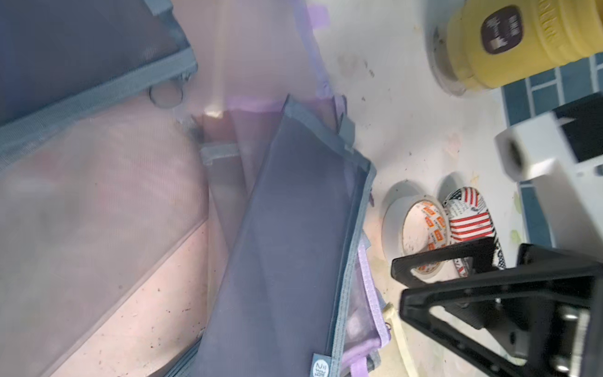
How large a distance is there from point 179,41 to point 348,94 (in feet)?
0.592

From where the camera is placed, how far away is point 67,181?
0.199 metres

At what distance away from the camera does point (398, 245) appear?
33.6 cm

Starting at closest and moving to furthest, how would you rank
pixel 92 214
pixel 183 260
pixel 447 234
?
pixel 92 214 → pixel 183 260 → pixel 447 234

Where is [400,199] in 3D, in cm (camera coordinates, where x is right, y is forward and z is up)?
(11.4, 36.3, -1.4)

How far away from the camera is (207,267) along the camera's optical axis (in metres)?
0.246

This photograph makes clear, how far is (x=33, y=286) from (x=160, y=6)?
0.188 m

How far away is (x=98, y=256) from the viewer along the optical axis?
0.677 feet

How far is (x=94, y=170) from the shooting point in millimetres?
208

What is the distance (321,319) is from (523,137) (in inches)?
7.25

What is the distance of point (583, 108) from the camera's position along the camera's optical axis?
0.556 ft

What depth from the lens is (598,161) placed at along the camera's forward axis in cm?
16.4

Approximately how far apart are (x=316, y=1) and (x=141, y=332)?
319 millimetres

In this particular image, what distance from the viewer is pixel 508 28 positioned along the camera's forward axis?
34.4cm

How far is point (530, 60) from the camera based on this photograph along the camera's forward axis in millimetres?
346

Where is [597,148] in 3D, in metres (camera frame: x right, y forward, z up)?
(0.151, 0.165, 0.018)

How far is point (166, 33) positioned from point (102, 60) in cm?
4.4

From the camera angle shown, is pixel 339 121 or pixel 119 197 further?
pixel 339 121

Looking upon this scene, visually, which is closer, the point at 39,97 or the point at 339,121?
the point at 39,97

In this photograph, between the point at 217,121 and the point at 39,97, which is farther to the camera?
the point at 217,121

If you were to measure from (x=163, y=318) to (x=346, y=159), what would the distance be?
0.190m

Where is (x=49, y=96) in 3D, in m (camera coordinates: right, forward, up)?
(-0.145, 0.177, 0.049)

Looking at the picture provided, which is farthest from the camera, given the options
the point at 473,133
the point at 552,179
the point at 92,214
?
the point at 473,133
